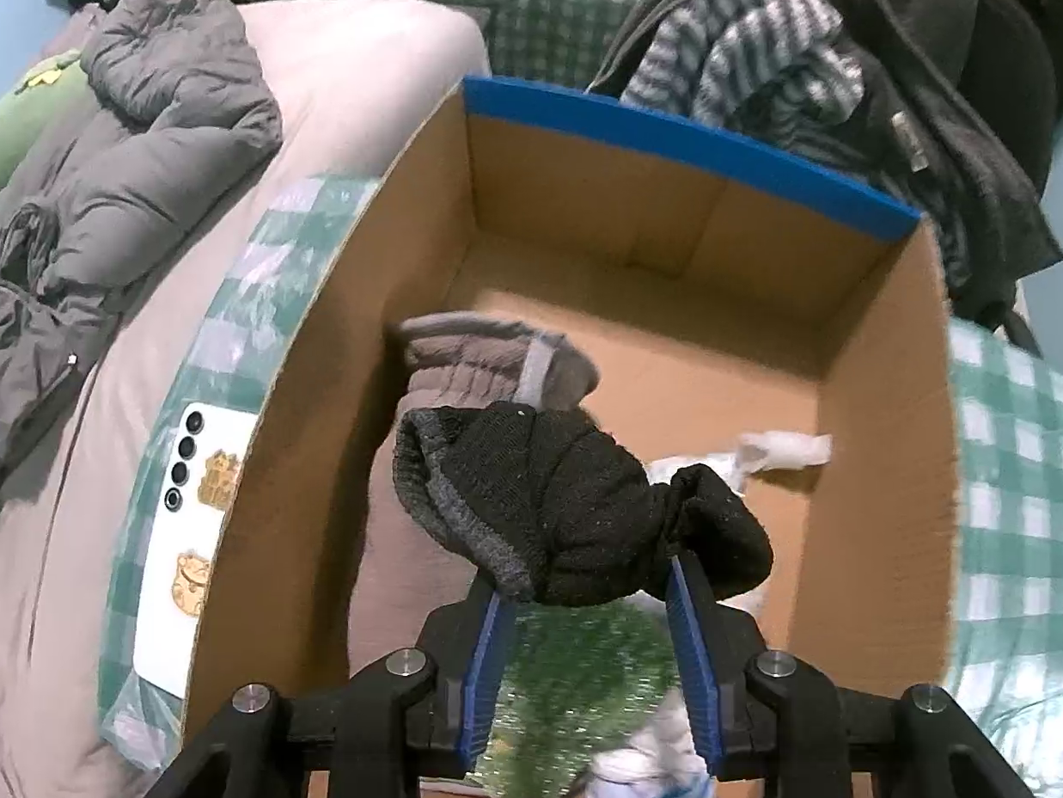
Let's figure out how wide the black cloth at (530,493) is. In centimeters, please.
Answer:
3.9 centimeters, roughly.
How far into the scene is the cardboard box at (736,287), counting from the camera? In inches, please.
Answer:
That's 11.0 inches.
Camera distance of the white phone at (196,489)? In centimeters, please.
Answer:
It's about 22.0 centimeters away.
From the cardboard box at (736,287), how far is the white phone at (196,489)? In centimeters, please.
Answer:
Best guess: 31.5 centimeters.
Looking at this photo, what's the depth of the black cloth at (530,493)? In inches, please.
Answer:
The black cloth at (530,493) sits about 4.1 inches away.
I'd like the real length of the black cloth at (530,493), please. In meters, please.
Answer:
close to 0.087 meters
